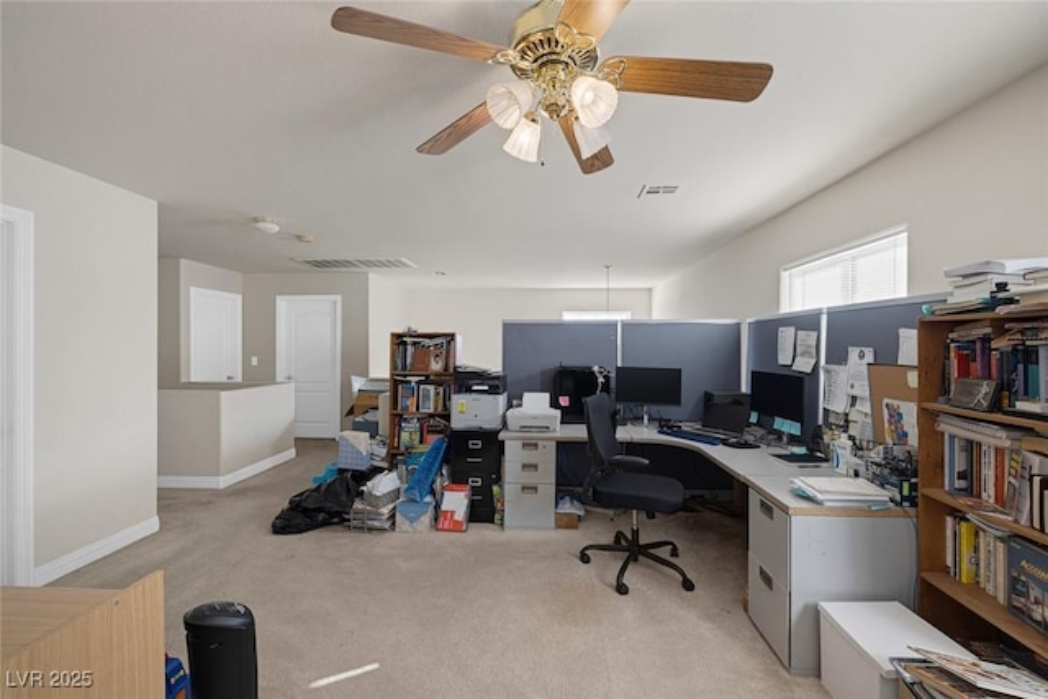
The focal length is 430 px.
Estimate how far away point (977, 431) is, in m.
1.520
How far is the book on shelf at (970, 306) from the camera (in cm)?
154.9
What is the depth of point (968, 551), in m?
1.640
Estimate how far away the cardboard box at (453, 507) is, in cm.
324.6
